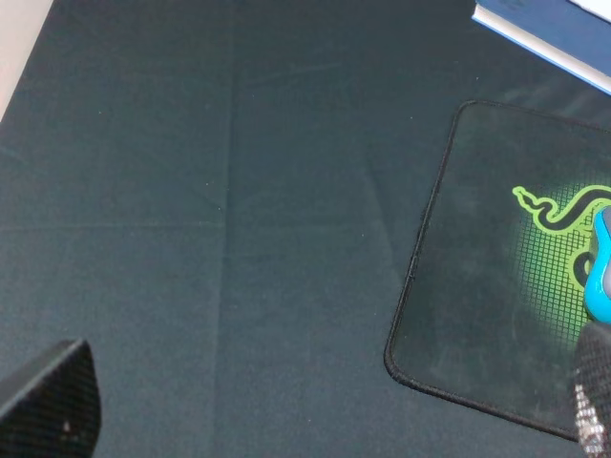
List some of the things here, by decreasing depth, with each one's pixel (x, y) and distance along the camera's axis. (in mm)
blue book: [574, 35]; 490 mm
black mouse pad: [491, 315]; 376 mm

